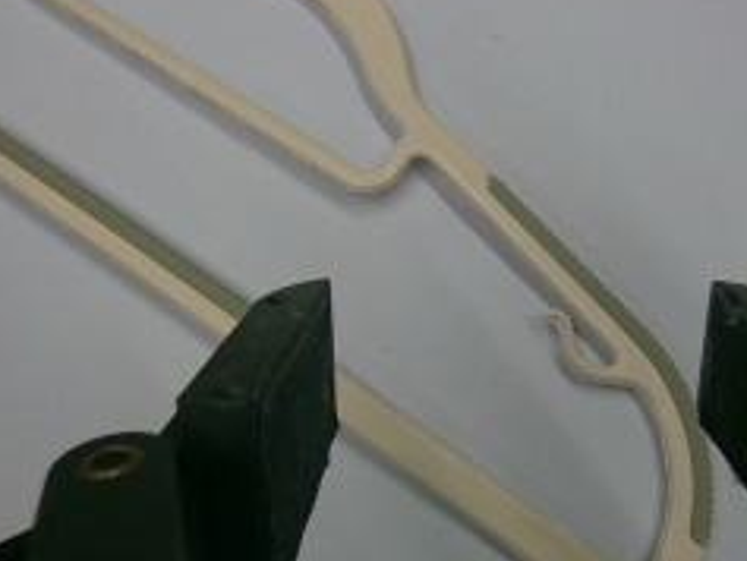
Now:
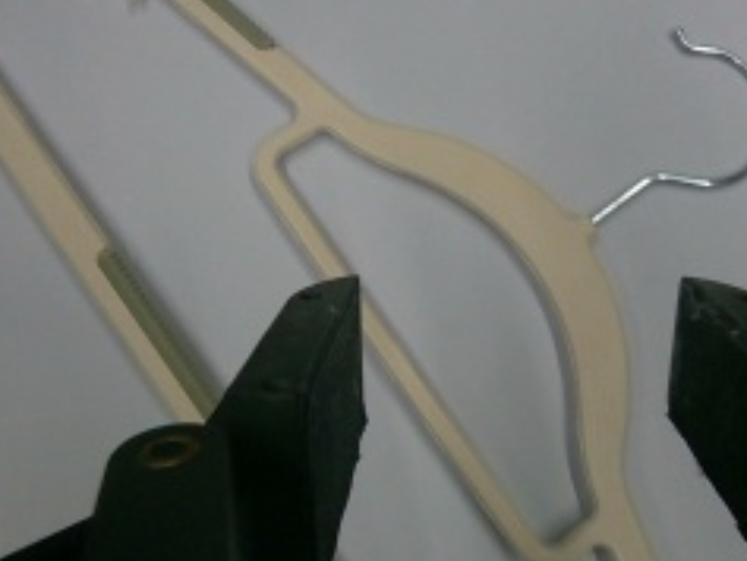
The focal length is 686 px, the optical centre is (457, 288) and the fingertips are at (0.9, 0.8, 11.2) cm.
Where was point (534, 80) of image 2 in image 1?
out of view
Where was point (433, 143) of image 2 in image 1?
out of view
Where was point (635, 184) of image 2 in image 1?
out of view
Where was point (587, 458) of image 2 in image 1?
[382, 92]
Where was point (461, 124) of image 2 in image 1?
out of view
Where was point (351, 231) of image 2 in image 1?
[136, 11]
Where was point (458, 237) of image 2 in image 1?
out of view
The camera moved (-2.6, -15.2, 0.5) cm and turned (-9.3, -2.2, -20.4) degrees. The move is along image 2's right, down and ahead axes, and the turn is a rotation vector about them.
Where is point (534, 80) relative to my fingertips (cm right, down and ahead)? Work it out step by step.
Match in image 1: out of view, so can't triangulate
Estimated depth: about 22.0 cm
Right of the camera = (x - centre x) * depth / focal length = (534 - 457) * 22.0 / 686 = 2.5 cm
Down from the camera = (y - centre y) * depth / focal length = (80 - 288) * 22.0 / 686 = -6.7 cm
From the fingertips = (right, down, depth) - fingertips = (2.5, -6.7, 22.0) - (0.9, 0.8, 11.2) = (1.6, -7.5, 10.8) cm
Would closing now pinch that exact spot? no
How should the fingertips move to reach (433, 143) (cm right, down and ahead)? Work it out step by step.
Match in image 1: out of view, so can't triangulate
Estimated depth: about 21.5 cm
Right of the camera = (x - centre x) * depth / focal length = (433 - 457) * 21.5 / 686 = -0.8 cm
Down from the camera = (y - centre y) * depth / focal length = (143 - 288) * 21.5 / 686 = -4.5 cm
From the fingertips = (right, down, depth) - fingertips = (-0.8, -4.5, 21.5) - (0.9, 0.8, 11.2) = (-1.7, -5.3, 10.3) cm
Would closing now pinch that exact spot? no
